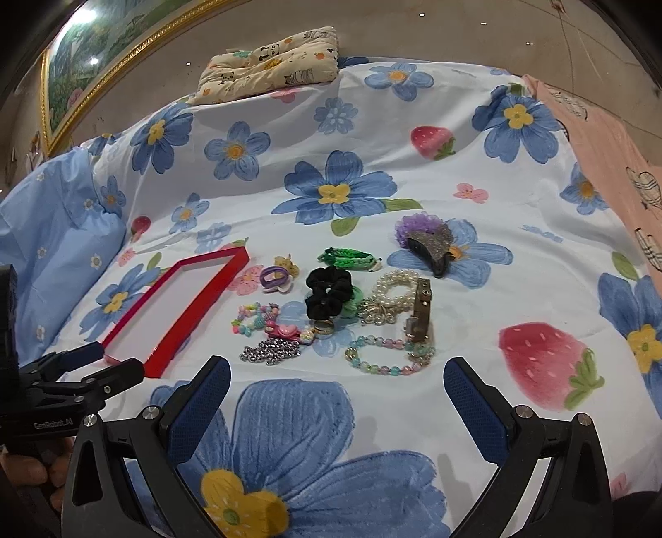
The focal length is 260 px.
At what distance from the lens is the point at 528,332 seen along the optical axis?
0.579 ft

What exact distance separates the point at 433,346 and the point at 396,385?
54 mm

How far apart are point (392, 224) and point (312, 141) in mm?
343

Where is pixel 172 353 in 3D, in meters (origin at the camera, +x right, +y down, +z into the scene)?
(-0.207, 0.088, 0.268)

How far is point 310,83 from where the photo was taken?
0.484 meters

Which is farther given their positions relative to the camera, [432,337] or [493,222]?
[493,222]

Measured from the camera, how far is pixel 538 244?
25.0 cm

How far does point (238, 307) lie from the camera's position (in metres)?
0.336

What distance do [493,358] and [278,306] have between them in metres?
0.247

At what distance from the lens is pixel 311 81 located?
474 millimetres

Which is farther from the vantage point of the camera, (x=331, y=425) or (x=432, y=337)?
(x=432, y=337)

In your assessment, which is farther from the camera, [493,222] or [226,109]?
[226,109]

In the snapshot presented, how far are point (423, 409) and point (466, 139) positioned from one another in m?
0.564

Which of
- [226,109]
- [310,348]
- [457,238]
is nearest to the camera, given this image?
[310,348]

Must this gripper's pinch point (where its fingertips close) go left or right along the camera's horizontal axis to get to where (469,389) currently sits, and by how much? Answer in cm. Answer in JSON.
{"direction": "right", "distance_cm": 5.0}

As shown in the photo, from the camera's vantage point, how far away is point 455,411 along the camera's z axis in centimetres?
15.5

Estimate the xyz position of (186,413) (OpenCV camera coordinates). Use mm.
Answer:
(-50, 43, 67)

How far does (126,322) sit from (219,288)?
0.702 ft

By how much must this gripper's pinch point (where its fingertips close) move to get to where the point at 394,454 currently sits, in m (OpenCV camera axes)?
(0.039, 0.082, 0.017)

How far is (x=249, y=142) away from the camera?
1.795 ft

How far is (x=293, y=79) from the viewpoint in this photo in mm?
469

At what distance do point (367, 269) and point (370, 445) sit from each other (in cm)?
20.6

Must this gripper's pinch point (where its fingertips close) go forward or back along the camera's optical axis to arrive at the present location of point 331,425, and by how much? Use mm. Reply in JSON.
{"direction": "forward", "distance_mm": 41}

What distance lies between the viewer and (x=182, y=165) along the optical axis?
1.850ft

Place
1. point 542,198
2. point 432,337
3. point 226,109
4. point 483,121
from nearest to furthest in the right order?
point 432,337
point 542,198
point 483,121
point 226,109

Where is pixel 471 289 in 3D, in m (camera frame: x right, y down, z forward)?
(0.141, 0.006, 0.239)

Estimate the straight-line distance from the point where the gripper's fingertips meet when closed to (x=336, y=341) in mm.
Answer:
121
